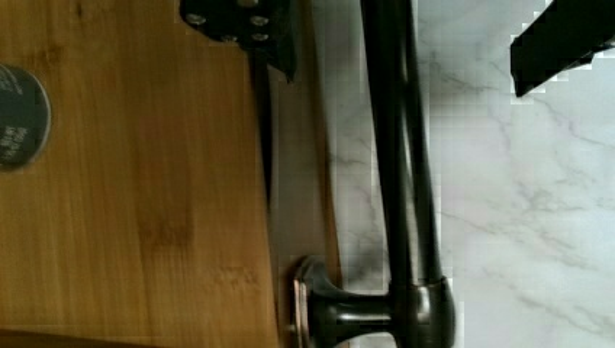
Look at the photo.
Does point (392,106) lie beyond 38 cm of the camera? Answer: No.
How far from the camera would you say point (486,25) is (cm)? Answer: 25.5 cm.
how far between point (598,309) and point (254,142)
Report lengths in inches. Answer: 8.4 in.
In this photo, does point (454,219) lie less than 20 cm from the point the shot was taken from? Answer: No.
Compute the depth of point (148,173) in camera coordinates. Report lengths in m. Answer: 0.163 m.
